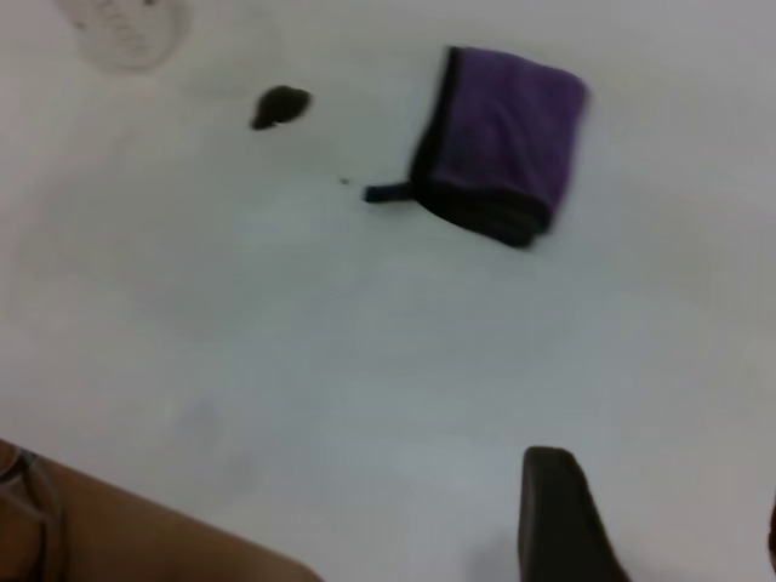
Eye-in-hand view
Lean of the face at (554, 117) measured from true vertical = 72°
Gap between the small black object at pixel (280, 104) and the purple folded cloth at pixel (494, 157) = 83 mm
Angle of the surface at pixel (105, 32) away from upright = 8°
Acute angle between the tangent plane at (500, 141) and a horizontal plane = 6°
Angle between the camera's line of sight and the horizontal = 71°
